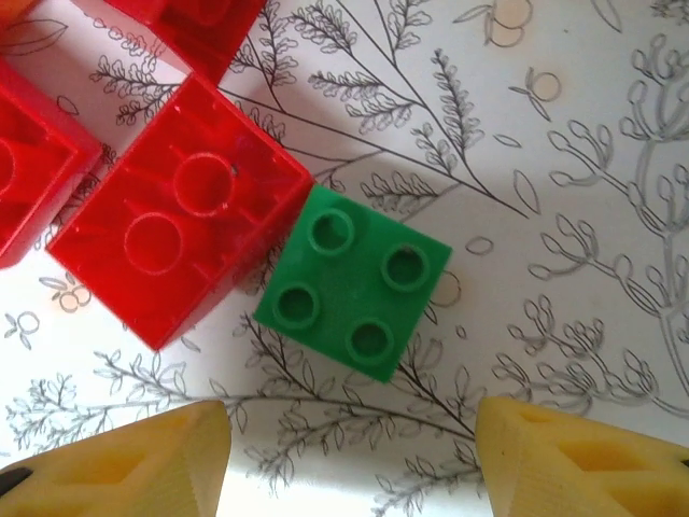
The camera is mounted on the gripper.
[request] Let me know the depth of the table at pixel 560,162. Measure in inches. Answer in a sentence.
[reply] The range from the camera to the table at pixel 560,162 is 4.0in.
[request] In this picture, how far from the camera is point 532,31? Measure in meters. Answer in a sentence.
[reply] From where the picture was taken, point 532,31 is about 0.101m away.
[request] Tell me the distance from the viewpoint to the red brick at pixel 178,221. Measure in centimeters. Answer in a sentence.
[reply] From the viewpoint of this photo, the red brick at pixel 178,221 is 8.4cm away.
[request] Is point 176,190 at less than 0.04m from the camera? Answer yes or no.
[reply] No.
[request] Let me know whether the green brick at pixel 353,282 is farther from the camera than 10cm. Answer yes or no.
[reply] No.
